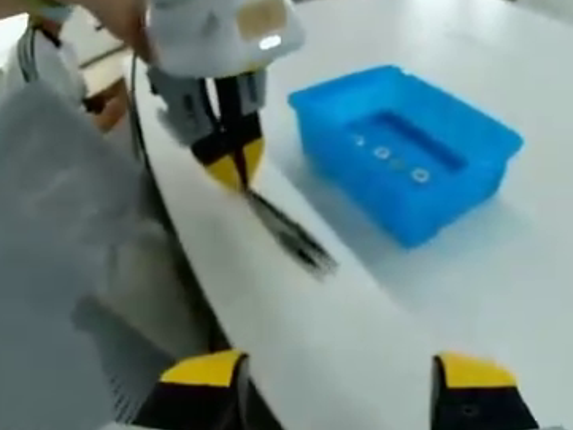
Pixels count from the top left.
For this image, determine the depth of the surface at column 527, row 194. A rough figure will do.
Answer:
Roughly 23 cm.
Range to the surface at column 332, row 234? A rough figure will do.
Answer:
Roughly 24 cm.
Tell me the distance between the surface at column 161, row 37 and the surface at column 164, row 132. A rough figure will do.
Answer:
Roughly 27 cm.
